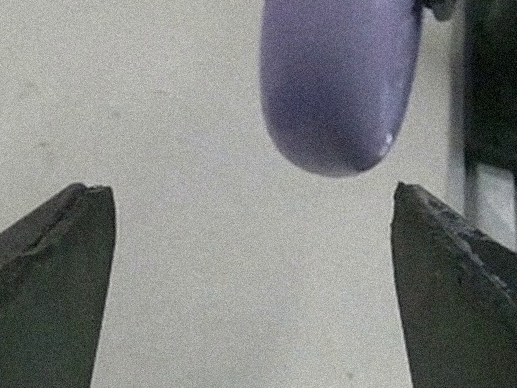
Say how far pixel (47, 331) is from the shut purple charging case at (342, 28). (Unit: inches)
2.3
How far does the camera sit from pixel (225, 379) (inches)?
13.1
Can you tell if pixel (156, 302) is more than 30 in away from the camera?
no
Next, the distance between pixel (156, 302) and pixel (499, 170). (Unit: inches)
8.4
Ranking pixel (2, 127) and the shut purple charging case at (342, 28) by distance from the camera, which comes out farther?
pixel (2, 127)
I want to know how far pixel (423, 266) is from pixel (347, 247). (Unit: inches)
10.5
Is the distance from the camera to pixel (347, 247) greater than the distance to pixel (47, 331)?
yes
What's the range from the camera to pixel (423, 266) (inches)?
4.7
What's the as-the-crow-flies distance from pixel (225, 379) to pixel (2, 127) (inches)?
6.8
